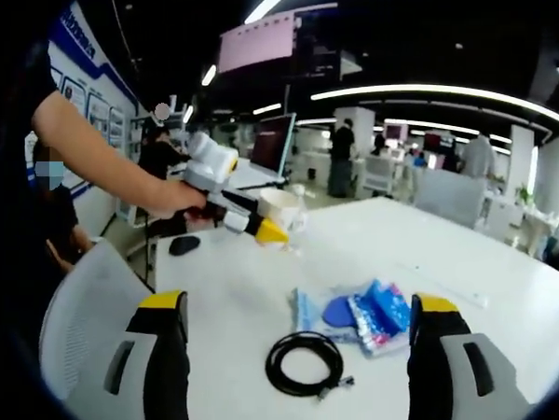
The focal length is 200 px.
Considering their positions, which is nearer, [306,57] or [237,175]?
[306,57]

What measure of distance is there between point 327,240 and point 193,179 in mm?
449

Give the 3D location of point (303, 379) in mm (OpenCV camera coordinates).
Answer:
(26, 233, 196)

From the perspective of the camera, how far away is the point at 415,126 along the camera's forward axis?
13.914ft

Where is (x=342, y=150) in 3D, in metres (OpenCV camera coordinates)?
(1.145, -1.094, 3.392)

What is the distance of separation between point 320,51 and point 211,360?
83.9cm

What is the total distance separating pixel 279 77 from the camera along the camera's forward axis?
0.617 meters

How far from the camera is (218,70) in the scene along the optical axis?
0.731 metres

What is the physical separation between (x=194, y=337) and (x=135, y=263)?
188.3 centimetres

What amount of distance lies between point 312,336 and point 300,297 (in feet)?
0.267

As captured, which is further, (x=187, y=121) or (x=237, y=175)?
(x=187, y=121)

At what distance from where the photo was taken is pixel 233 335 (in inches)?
10.69

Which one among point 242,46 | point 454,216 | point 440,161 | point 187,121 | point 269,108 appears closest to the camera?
point 242,46

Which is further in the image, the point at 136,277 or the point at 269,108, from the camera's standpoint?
the point at 269,108

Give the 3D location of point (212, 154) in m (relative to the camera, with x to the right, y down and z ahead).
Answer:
(-0.094, -0.076, 0.257)

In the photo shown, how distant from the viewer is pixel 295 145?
17.602 ft

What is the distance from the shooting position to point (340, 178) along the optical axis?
3.534m

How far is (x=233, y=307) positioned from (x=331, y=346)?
18.9 cm

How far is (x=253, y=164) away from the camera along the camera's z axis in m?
0.924

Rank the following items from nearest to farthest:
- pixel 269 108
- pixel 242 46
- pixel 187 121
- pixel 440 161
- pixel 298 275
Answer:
pixel 298 275
pixel 242 46
pixel 440 161
pixel 187 121
pixel 269 108

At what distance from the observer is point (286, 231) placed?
0.991 ft

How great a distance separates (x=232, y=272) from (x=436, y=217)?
97.4 centimetres

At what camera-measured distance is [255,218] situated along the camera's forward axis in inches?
10.91
